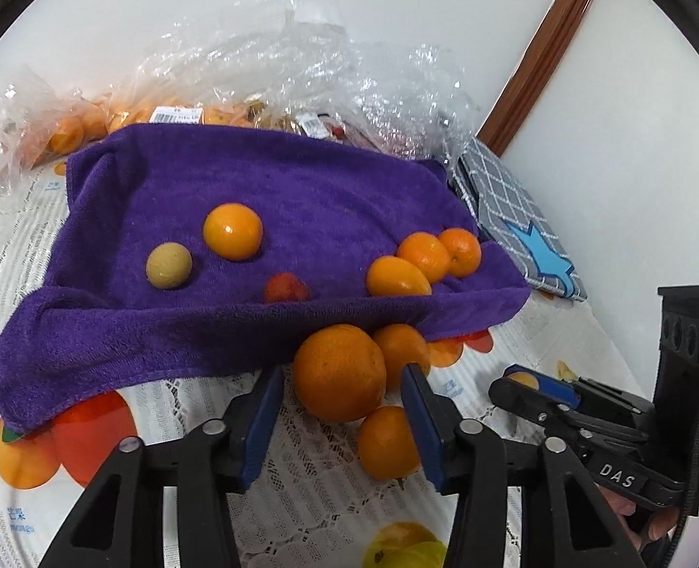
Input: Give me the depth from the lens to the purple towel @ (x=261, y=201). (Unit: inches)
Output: 8.5
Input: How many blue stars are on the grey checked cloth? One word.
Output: One
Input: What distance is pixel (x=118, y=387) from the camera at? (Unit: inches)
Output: 3.7
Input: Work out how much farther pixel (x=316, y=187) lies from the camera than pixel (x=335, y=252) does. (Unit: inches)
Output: 2.1
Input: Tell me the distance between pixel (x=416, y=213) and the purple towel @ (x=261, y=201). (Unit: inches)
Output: 6.6
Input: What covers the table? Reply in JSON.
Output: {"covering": "tablecloth", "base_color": "white", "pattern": "printed fruit"}
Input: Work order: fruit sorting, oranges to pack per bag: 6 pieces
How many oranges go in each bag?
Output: 6 pieces
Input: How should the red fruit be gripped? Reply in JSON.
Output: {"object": "red fruit", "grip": "gentle", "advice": "close the jaws slowly and avoid squeezing"}
